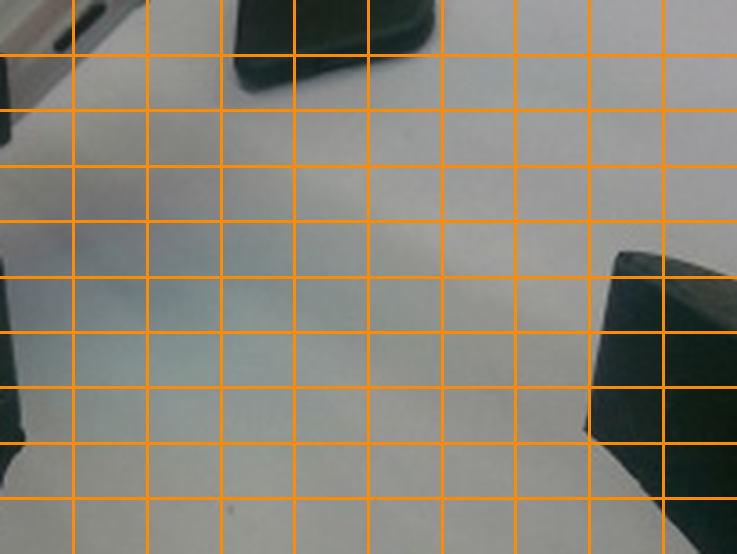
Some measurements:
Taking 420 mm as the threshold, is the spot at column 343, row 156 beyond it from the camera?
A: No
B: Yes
A
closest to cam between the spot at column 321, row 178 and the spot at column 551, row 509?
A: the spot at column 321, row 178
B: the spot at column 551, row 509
B
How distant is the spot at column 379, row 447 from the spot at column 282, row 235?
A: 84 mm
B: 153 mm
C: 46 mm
A
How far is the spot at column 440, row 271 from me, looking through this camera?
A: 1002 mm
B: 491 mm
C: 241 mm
C
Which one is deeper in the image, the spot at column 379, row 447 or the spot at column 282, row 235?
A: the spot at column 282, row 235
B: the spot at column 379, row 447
A
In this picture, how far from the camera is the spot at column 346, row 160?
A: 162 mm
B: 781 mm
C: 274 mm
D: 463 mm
C
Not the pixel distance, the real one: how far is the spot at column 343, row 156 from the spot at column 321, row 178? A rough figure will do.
11 mm
